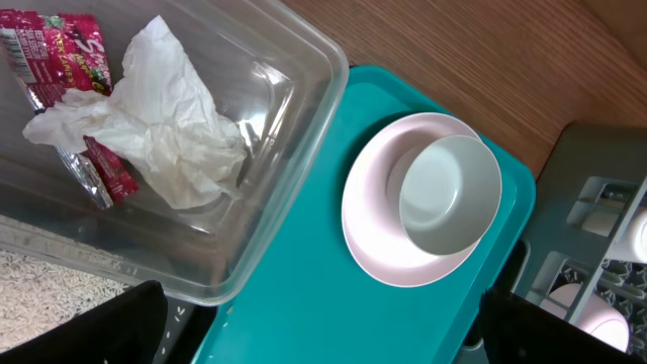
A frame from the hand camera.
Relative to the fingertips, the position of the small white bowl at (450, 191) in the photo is higher.
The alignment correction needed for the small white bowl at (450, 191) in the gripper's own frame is 14.2 centimeters right and 9.9 centimeters down.
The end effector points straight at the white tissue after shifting 12.3 centimeters left and 0.6 centimeters up.
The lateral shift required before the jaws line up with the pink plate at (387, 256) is 6.9 centimeters right.
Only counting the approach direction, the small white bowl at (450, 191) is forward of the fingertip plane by 25.8 centimeters.
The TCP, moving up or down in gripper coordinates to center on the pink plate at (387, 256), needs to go 15.7 centimeters down.
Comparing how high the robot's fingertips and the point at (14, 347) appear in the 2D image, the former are higher.
